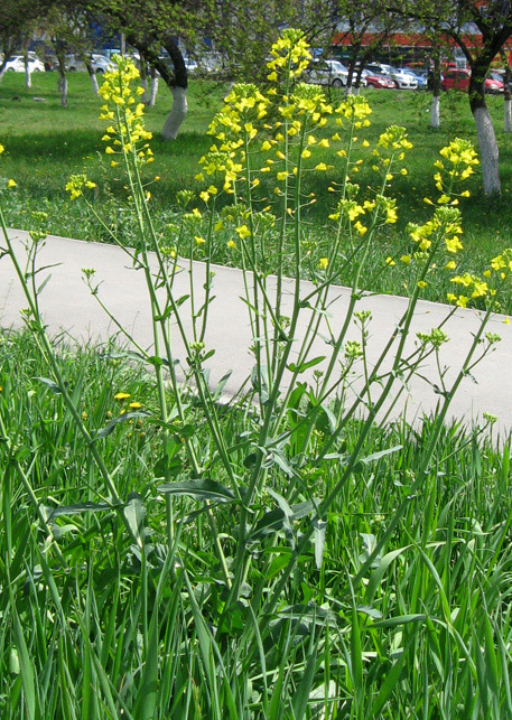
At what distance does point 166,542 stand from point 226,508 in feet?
0.99

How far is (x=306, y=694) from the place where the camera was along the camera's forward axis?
145cm

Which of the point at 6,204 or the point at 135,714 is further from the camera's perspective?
the point at 6,204

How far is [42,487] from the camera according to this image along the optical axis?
2.56 metres

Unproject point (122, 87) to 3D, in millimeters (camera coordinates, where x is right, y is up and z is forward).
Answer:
(-305, 623, 2235)

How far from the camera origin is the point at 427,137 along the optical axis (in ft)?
87.8

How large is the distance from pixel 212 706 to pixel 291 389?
40.7 inches

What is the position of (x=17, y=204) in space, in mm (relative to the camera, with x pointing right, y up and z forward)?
(-2875, 1876, 11756)

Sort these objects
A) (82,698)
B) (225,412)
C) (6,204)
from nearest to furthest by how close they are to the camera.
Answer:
(82,698), (225,412), (6,204)

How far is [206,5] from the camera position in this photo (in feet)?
65.8

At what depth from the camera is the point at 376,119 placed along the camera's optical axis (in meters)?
31.9

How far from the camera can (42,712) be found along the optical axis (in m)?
1.54

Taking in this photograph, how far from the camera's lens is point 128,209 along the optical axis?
2548 mm

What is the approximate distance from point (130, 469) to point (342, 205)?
36.2 inches

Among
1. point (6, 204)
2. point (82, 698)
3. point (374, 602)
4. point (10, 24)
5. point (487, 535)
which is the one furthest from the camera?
point (10, 24)

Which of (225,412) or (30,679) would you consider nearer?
(30,679)

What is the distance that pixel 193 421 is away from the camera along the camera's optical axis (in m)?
3.29

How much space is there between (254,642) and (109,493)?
62cm

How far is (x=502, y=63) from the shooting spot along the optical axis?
15684 mm

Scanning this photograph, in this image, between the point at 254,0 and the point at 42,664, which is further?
the point at 254,0

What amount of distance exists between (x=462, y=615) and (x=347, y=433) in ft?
3.55

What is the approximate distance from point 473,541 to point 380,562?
10.5 inches

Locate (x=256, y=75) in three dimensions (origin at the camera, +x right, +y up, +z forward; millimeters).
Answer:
(0, 4152, 14288)
